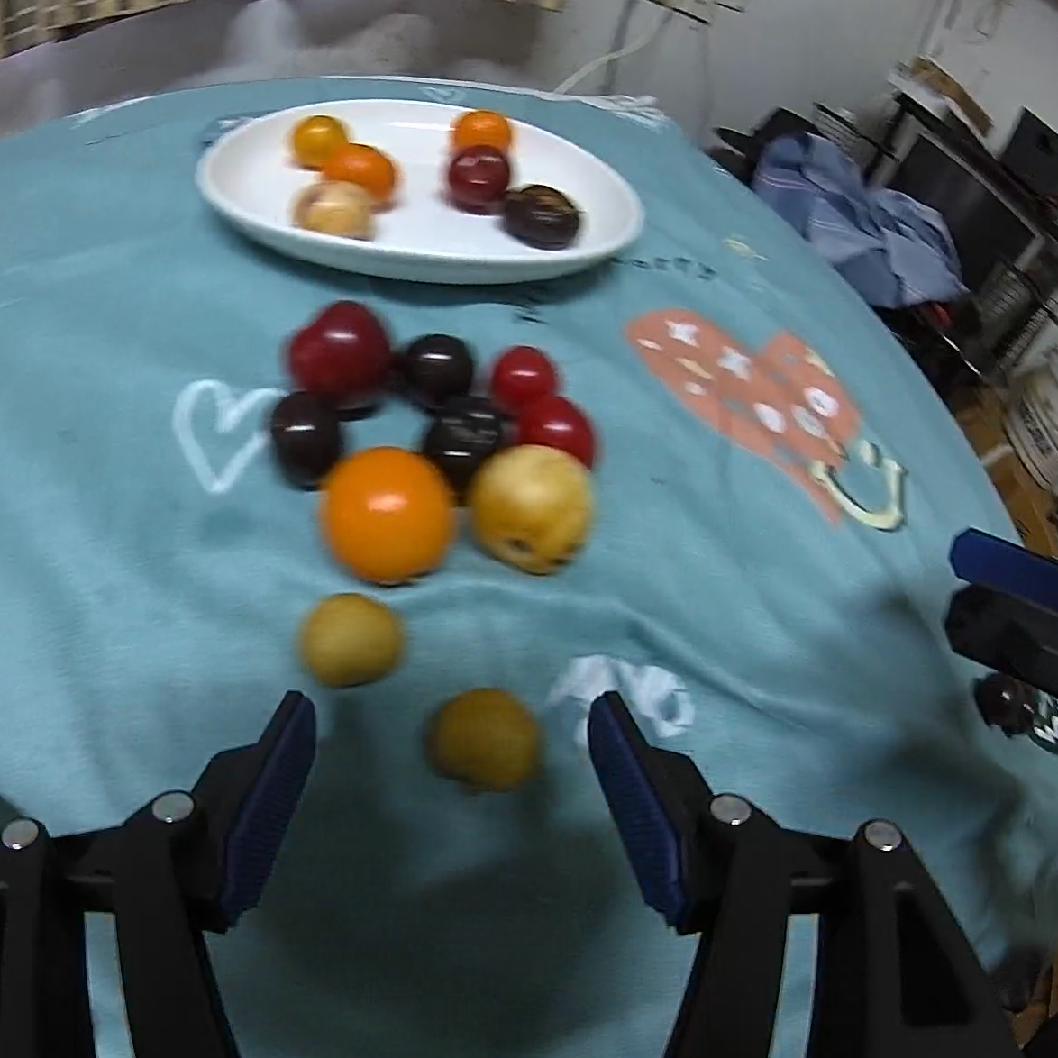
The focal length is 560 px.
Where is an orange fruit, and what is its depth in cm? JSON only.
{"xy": [387, 508], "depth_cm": 14.6}
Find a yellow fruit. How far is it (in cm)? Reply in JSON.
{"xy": [351, 638], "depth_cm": 14.0}
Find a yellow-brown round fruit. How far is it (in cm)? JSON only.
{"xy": [532, 500], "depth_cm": 15.3}
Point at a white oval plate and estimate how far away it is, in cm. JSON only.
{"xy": [251, 178], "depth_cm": 26.0}
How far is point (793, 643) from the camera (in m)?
0.18
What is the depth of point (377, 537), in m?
0.15
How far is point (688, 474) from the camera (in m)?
0.21
